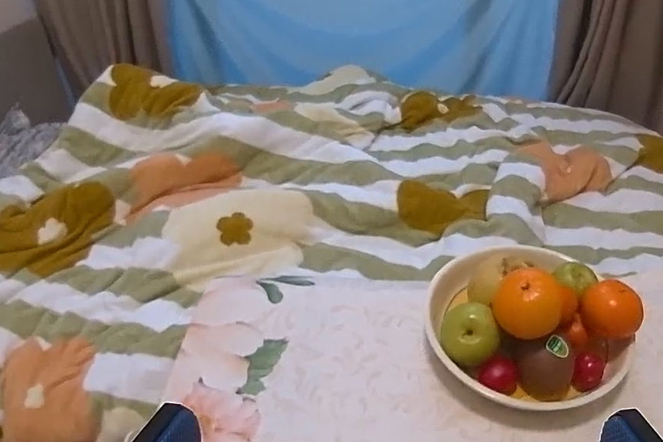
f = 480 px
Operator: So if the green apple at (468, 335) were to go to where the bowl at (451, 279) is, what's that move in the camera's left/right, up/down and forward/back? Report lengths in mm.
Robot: left 6, up 44, forward 85
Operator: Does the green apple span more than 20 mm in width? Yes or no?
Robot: Yes.
